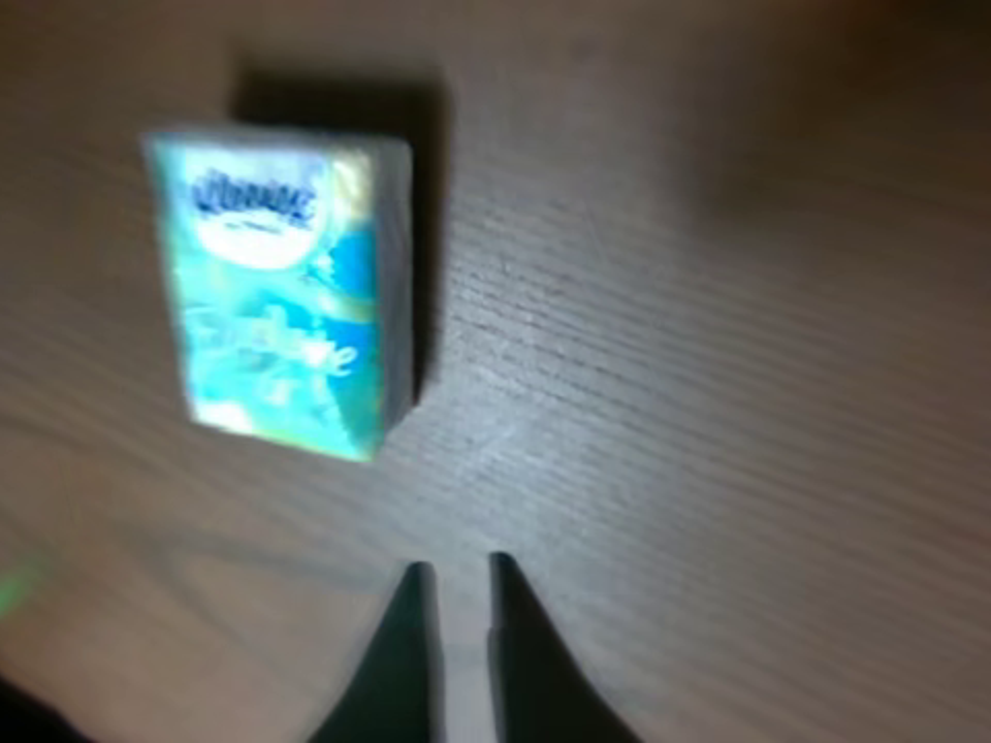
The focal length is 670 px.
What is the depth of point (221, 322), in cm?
15.5
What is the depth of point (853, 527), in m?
0.156
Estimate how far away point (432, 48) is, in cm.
14.3
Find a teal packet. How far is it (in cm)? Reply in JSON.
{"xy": [281, 219], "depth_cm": 13.8}
